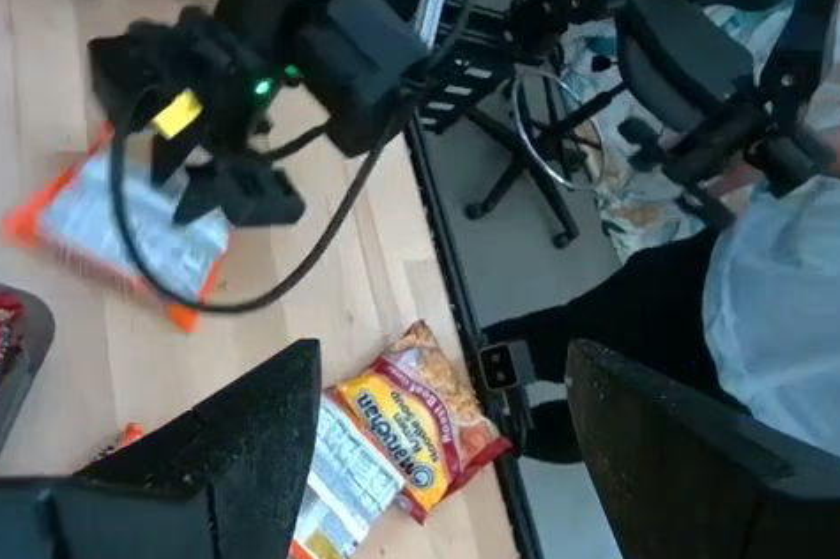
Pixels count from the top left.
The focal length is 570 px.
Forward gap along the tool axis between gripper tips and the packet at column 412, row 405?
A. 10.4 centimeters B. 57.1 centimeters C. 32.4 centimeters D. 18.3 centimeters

C.

